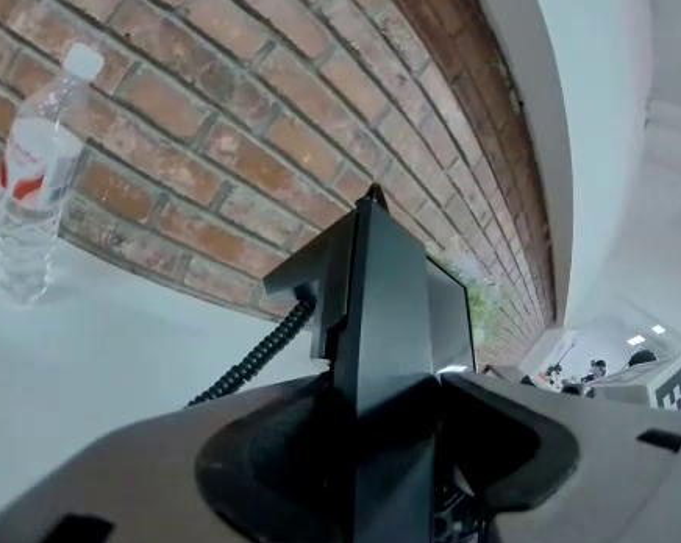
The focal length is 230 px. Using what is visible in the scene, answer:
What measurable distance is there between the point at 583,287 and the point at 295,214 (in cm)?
225.6

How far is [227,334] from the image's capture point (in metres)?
0.344

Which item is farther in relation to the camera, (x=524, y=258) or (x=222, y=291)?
(x=524, y=258)

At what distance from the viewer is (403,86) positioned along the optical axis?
308 mm

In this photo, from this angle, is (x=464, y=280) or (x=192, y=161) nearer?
(x=192, y=161)

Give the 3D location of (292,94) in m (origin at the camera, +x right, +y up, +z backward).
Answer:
(-0.071, 0.230, -0.269)

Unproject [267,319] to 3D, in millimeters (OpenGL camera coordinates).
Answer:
(-134, -87, -435)

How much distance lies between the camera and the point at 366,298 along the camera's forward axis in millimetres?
90

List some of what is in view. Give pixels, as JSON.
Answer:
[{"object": "telephone", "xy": [394, 364]}]

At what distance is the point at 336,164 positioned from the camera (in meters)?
0.343

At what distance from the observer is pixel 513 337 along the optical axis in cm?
130.8

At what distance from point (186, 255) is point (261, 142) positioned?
7.43 inches

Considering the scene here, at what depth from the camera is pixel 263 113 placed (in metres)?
0.270

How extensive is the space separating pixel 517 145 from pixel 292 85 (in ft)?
1.846

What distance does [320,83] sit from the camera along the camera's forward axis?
0.894 feet

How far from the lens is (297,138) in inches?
11.93

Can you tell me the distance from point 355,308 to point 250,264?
0.320 metres

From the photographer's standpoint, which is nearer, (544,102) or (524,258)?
(544,102)
